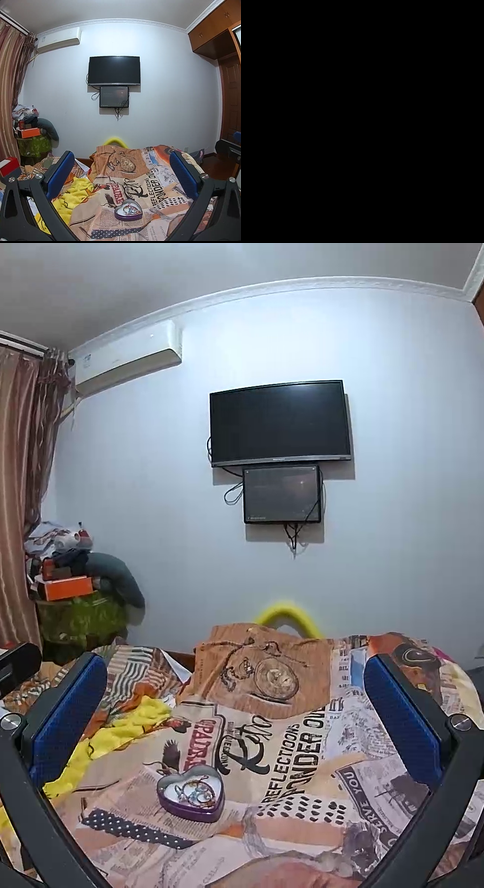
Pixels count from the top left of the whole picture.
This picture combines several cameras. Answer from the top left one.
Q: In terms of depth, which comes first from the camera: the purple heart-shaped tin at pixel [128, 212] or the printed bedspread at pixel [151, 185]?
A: That's the purple heart-shaped tin.
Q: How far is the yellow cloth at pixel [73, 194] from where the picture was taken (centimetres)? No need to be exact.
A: The camera is 45cm from the yellow cloth at pixel [73, 194].
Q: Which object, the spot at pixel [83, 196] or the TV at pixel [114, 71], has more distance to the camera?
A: The TV at pixel [114, 71] is the farther one.
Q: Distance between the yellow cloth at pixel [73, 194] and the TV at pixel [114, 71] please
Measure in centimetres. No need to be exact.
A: That's roughly 147cm.
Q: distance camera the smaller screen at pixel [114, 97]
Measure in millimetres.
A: I'd say 1506mm.
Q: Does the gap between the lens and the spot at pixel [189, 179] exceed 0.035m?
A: yes
